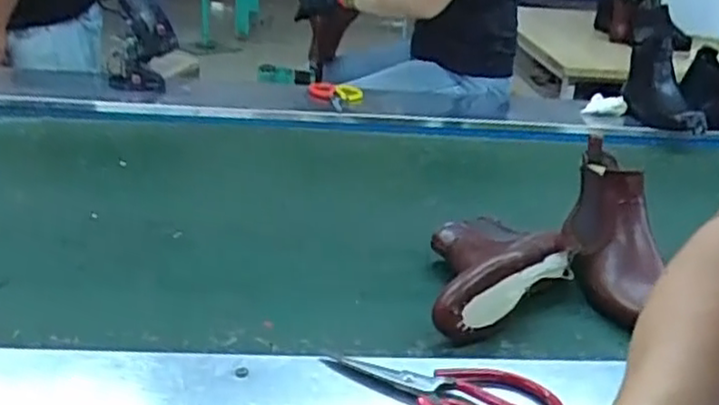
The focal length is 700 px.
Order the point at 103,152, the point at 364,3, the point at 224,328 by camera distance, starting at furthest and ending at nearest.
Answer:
the point at 364,3 → the point at 103,152 → the point at 224,328

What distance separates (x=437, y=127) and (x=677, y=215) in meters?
0.465

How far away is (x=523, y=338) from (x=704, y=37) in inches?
70.28

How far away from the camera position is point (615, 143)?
1.344m

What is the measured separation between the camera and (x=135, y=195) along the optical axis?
3.196ft

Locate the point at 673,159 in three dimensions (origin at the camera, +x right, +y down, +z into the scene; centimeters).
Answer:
(57.5, -7.9, 127.8)

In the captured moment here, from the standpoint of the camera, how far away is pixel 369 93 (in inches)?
58.74

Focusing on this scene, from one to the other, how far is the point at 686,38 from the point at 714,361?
209.6 centimetres

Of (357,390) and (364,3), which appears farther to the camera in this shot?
(364,3)

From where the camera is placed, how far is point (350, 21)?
1585 mm

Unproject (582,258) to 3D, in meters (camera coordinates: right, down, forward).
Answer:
(0.261, 0.065, 0.817)

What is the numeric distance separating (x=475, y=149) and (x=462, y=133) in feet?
0.126

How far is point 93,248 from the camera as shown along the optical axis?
871 mm

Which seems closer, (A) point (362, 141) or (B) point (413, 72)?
(A) point (362, 141)

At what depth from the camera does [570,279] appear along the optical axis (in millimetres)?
824

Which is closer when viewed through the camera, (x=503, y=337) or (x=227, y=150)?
(x=503, y=337)

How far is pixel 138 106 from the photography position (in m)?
1.329

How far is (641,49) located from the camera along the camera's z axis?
1487mm

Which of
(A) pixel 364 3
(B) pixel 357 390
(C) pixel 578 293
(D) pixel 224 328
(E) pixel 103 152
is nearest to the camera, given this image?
(B) pixel 357 390

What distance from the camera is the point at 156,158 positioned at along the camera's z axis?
1309mm

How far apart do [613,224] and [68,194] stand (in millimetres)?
715

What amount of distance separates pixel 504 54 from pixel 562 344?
3.214ft

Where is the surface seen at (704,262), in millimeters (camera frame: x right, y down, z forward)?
(167, 29, 337)
